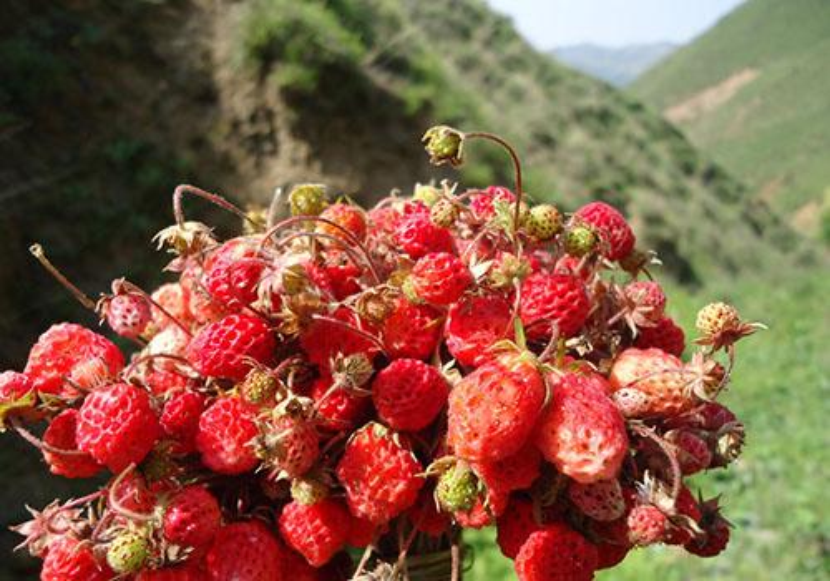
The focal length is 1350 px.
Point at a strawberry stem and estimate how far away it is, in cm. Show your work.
Position in the image: (208, 198)
Opposite edges: (173, 196), (259, 224)
Apparent size = √((259 − 173)² + (224 − 196)²) = 90 px
True size ≈ 1.6 cm
Depth = focal length × true size / apparent size = 1350 × 1.6 / 90 = 24.0 cm
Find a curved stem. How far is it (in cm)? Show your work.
Position in the image: (515, 168)
Opposite edges: (492, 133), (517, 233)
Apparent size = √((517 − 492)² + (233 − 133)²) = 103 px
True size ≈ 1.8 cm
Depth = focal length × true size / apparent size = 1350 × 1.8 / 103 = 23.6 cm
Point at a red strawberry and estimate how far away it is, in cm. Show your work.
Position in the image: (583, 430)
Opposite edges: (570, 374), (595, 480)
Apparent size = √((595 − 570)² + (480 − 374)²) = 109 px
True size ≈ 1.7 cm
Depth = focal length × true size / apparent size = 1350 × 1.7 / 109 = 21.1 cm
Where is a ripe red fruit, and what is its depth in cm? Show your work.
Position in the image: (495, 409)
Opposite edges: (458, 455), (530, 359)
Apparent size = √((530 − 458)² + (455 − 359)²) = 120 px
True size ≈ 1.9 cm
Depth = focal length × true size / apparent size = 1350 × 1.9 / 120 = 21.4 cm
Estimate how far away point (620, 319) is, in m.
0.242
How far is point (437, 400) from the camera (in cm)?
22.8
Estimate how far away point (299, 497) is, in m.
0.225
